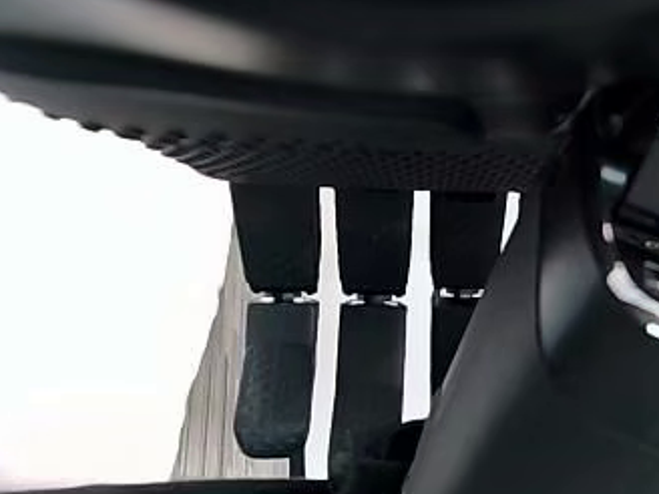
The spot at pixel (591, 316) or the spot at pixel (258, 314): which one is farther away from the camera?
the spot at pixel (258, 314)
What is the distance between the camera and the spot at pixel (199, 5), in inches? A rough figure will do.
about 3 inches
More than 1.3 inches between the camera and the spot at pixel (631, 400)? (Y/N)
Y
